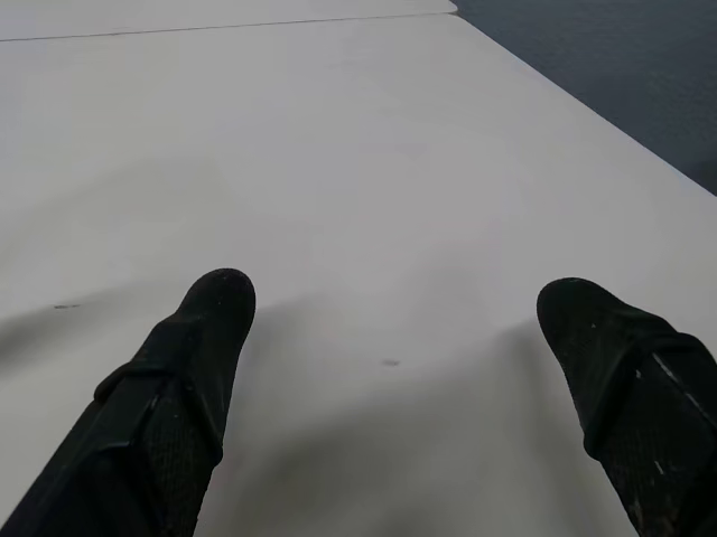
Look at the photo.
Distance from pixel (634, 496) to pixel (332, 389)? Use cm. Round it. 7
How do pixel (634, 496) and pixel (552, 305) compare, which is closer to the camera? pixel (634, 496)
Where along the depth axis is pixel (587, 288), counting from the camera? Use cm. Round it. 9
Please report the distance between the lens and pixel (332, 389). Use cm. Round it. 11
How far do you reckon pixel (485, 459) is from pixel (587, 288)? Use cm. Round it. 5
